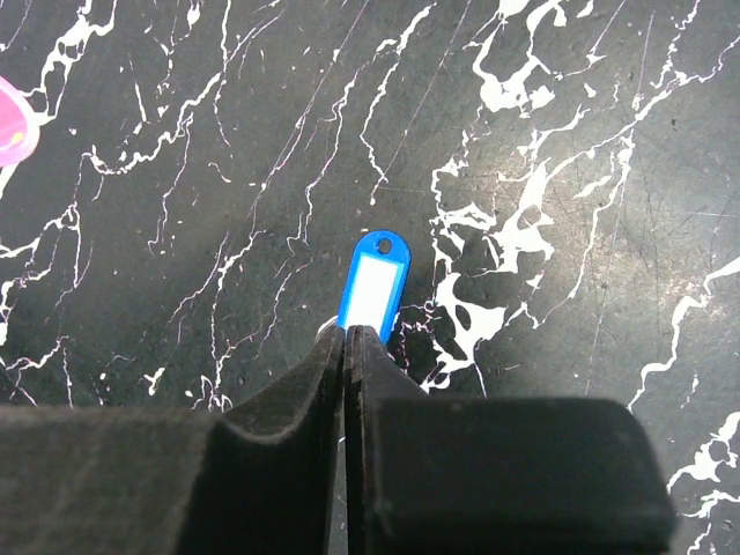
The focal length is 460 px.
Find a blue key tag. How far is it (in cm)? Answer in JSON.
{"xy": [382, 259], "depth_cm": 17.3}
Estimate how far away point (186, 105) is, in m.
0.20
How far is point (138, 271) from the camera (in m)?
0.21
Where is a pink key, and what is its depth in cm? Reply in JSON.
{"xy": [19, 133], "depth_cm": 22.4}
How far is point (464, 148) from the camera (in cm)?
16.6
